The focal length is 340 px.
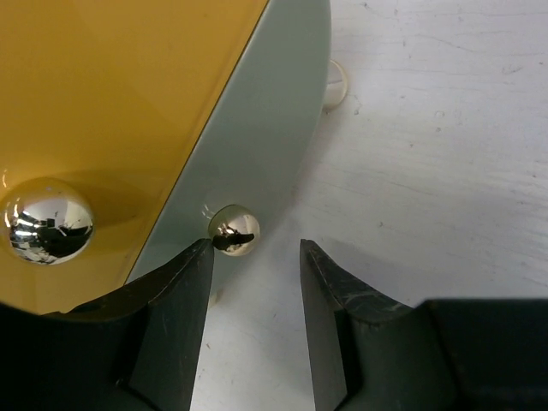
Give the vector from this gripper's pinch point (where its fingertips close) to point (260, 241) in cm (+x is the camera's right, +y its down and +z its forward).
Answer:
(0.1, 0.4, 6.4)

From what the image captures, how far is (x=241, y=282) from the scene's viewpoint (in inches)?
8.68

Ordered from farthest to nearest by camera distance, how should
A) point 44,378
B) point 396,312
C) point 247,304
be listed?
point 247,304 → point 396,312 → point 44,378

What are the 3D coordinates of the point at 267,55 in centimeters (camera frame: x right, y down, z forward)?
(0.0, -5.5, 12.1)

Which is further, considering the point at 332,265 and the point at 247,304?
the point at 247,304

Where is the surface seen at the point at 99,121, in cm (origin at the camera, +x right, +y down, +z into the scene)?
(-5.0, -2.6, 9.9)

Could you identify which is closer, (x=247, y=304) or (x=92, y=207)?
(x=92, y=207)

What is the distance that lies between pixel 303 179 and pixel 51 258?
0.457 ft

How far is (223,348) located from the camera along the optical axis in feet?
0.737

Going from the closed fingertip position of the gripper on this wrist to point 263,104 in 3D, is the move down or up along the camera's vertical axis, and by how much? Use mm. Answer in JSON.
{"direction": "up", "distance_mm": 58}

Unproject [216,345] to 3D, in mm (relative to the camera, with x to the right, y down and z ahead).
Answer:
(-35, 93, 229)

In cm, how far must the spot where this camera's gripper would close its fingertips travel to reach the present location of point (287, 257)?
5.6

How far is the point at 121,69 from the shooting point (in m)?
0.096

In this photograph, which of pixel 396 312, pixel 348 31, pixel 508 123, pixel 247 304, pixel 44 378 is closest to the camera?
pixel 44 378

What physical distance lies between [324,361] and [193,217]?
0.264 feet

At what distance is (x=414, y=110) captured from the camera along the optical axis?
166 millimetres

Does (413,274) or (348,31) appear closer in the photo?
(413,274)

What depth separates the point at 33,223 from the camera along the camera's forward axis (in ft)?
0.275

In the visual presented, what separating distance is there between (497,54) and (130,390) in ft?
0.610

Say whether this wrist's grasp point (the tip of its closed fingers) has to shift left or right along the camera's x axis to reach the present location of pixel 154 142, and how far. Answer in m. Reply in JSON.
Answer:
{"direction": "left", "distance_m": 0.033}

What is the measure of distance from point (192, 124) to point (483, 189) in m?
0.127

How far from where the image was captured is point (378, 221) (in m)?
0.173

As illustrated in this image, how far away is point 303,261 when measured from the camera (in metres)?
0.133

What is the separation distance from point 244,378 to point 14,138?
186 mm

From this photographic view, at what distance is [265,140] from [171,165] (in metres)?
0.043

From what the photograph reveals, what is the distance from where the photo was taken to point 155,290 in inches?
3.43

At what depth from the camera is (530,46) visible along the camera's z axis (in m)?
0.141
